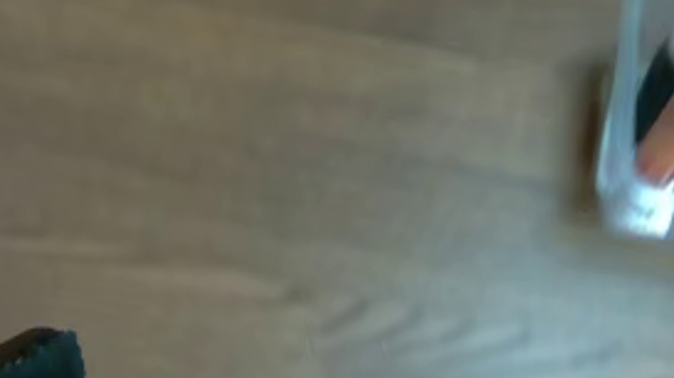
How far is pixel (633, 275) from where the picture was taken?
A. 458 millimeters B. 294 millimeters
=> A. 458 millimeters
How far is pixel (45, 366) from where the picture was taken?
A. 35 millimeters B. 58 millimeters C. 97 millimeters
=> C. 97 millimeters
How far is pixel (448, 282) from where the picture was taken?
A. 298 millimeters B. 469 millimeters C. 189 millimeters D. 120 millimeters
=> B. 469 millimeters
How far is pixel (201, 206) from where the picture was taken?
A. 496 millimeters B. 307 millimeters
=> A. 496 millimeters
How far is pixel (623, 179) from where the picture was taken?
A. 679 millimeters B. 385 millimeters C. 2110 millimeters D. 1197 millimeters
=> B. 385 millimeters
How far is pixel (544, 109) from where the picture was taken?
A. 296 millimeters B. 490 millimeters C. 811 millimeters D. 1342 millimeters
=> B. 490 millimeters
